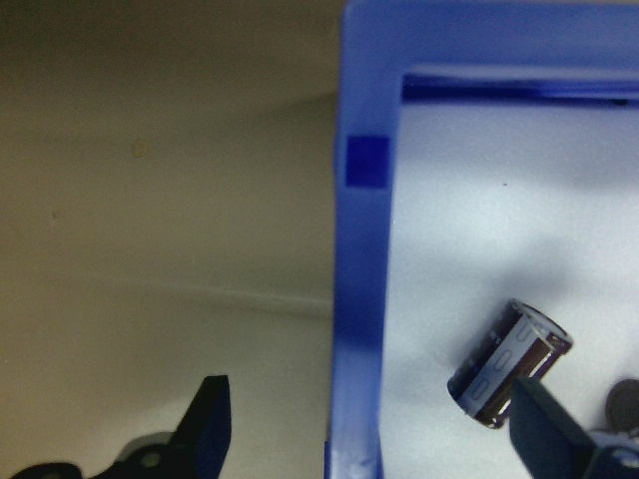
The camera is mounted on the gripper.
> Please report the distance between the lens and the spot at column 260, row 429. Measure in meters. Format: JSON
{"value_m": 0.262}
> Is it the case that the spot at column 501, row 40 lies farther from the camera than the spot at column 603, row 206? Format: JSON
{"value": false}
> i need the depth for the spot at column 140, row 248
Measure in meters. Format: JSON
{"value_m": 0.234}
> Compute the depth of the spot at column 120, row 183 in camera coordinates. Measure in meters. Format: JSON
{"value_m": 0.226}
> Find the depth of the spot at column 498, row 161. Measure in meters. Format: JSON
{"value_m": 0.202}
